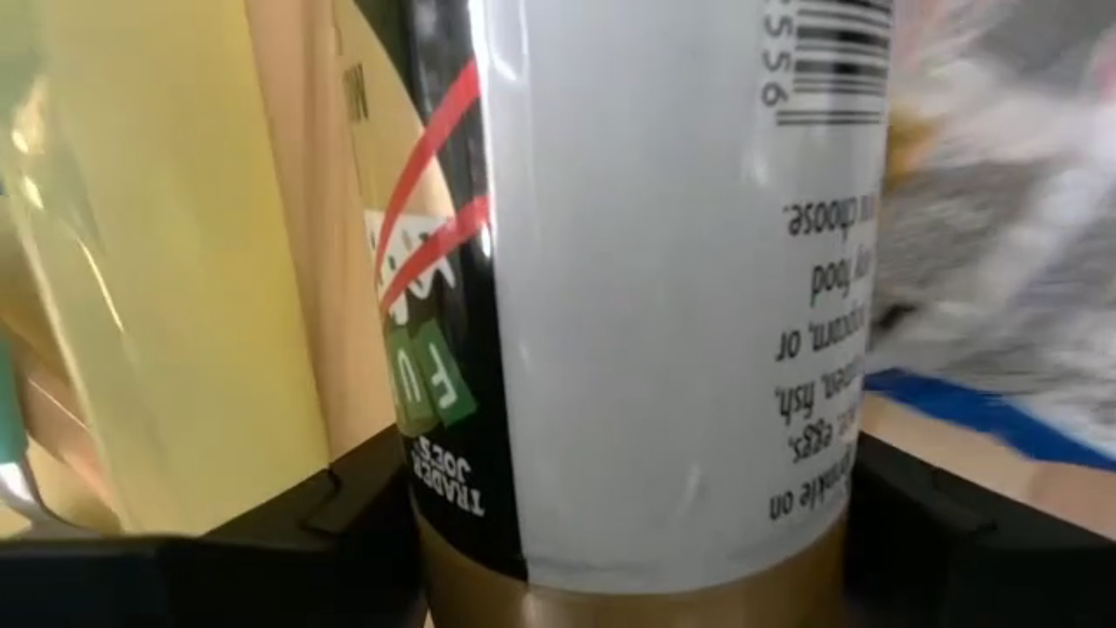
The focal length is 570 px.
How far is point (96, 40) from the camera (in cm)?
11.0
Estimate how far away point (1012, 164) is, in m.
0.087
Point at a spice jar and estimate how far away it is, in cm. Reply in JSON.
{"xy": [646, 278], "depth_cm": 5.0}
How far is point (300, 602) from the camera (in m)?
0.051
